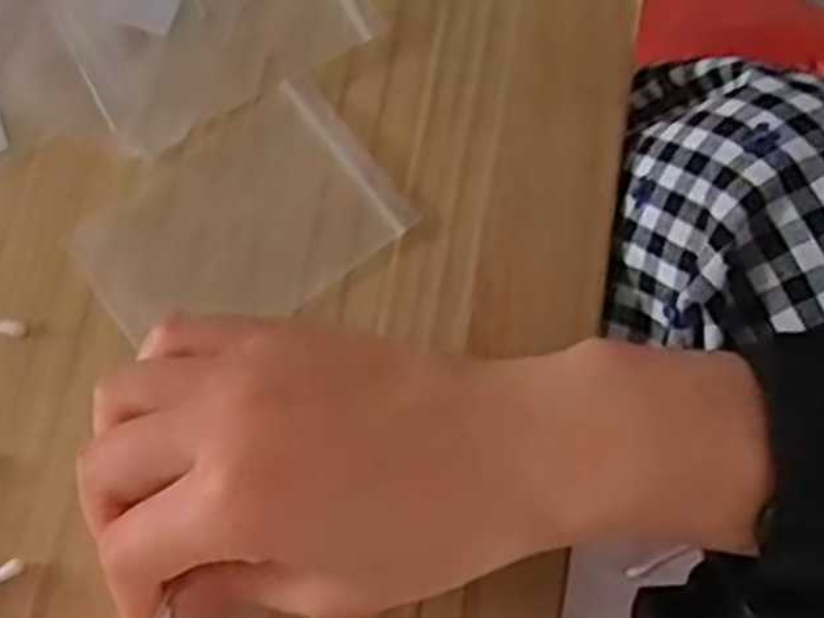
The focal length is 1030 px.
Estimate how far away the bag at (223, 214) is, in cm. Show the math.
Opposite edges: (114, 322), (362, 146)
True size ~ 9.9 cm
Size in the image = sqrt((362 - 114)**2 + (322 - 146)**2) = 304 px
Depth = focal length * true size / size in the image = 1030 * 9.9 / 304 = 33.5 cm
